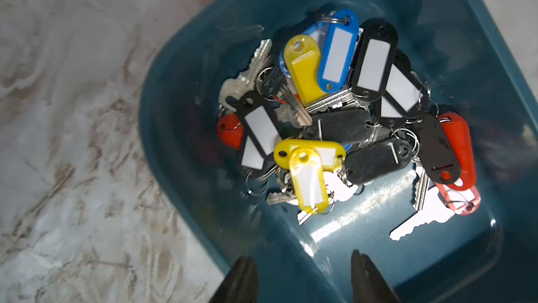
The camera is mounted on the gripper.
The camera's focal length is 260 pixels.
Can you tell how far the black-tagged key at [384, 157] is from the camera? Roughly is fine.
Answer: About 178 mm
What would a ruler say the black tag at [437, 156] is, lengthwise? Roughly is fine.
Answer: About 44 mm
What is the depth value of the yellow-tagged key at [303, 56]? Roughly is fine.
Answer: About 157 mm
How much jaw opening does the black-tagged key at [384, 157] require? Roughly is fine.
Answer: About 21 mm
